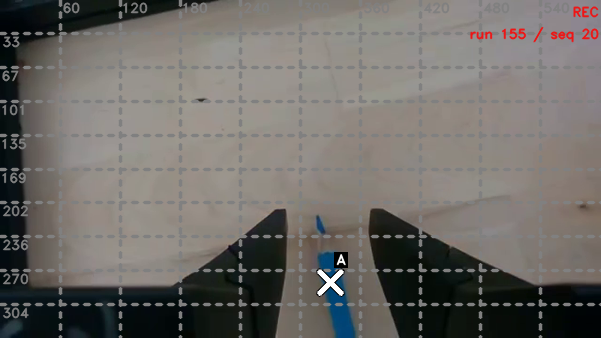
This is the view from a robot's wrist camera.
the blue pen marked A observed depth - 11.9 centimetres
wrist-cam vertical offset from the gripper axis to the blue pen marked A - down by 2.6 centimetres
